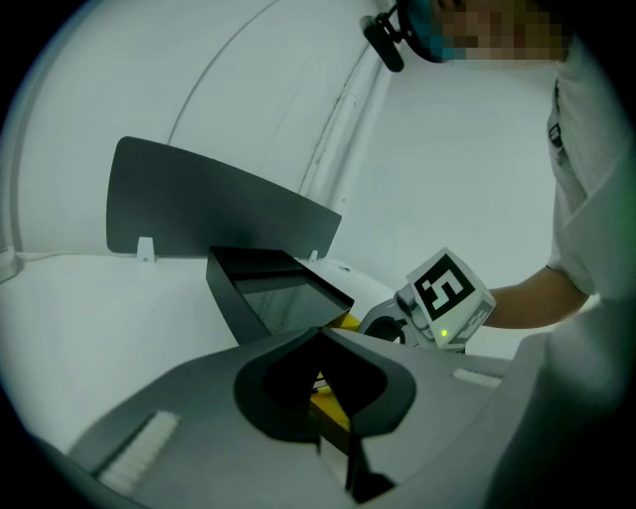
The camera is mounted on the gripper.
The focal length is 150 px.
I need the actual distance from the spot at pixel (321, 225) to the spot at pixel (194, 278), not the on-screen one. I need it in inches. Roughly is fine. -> 20 inches
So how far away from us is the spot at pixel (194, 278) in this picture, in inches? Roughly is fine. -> 10 inches
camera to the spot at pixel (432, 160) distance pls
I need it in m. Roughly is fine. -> 0.63 metres
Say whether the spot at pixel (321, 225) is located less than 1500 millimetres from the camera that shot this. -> yes
